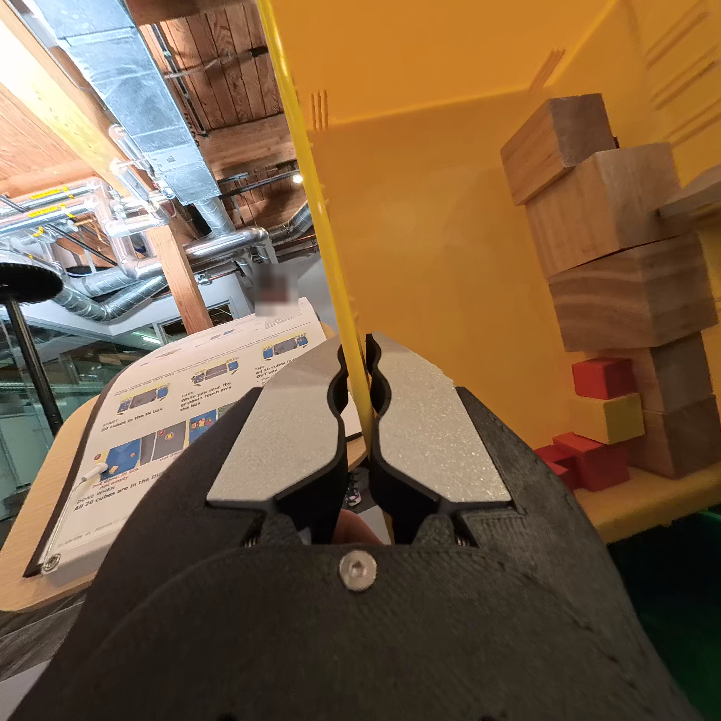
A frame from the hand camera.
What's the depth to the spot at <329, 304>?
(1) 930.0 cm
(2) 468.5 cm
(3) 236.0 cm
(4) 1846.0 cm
2
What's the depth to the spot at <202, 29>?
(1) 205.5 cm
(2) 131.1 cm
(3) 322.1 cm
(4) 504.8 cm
1
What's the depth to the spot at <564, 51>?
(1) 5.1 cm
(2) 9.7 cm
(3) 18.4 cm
3
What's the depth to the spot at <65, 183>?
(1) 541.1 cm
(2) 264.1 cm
2
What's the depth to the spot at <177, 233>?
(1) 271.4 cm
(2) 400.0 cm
1
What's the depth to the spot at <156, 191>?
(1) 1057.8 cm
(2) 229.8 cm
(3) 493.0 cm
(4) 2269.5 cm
2
